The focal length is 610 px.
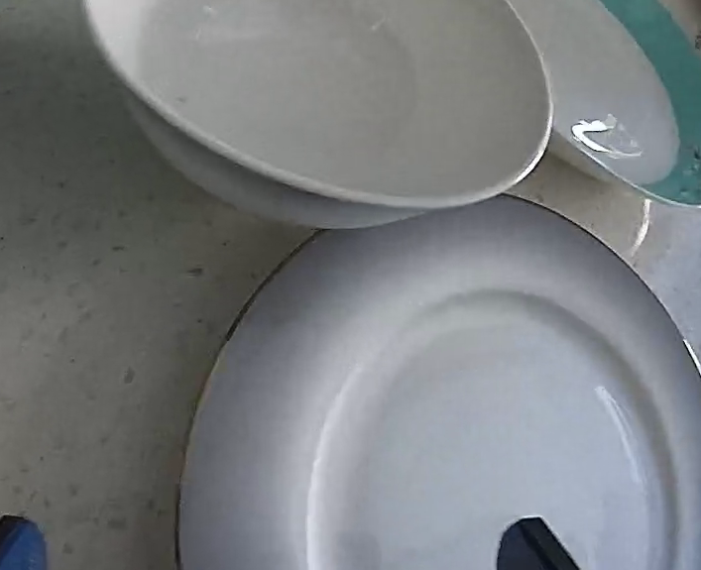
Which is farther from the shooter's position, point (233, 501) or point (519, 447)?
point (519, 447)

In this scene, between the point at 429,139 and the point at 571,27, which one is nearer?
the point at 429,139

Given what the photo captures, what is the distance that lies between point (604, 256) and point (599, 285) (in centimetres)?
1.4

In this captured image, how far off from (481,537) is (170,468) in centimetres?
11.6

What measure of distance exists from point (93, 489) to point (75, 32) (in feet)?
0.62

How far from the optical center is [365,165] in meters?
0.20

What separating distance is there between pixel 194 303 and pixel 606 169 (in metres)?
0.20

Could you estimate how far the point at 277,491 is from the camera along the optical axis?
0.609ft

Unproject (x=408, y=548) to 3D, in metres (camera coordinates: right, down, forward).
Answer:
(0.021, 0.089, 0.196)

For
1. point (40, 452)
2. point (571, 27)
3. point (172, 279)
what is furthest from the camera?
point (571, 27)

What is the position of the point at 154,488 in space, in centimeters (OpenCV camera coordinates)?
(-5.9, 6.1, 17.2)

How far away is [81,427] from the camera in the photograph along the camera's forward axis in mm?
170

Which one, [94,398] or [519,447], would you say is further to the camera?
[519,447]

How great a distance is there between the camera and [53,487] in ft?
0.52

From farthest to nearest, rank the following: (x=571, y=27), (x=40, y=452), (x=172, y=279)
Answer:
(x=571, y=27)
(x=172, y=279)
(x=40, y=452)

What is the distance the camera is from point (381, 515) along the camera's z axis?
197mm

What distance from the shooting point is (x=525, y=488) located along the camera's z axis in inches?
8.83

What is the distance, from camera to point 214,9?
202 millimetres

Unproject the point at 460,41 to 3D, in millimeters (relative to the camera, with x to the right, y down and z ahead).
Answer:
(43, -93, 219)

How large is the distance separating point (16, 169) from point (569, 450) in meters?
0.24

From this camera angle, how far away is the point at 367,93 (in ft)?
0.71

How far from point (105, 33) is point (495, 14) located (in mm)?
144

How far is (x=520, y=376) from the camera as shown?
24.4 centimetres
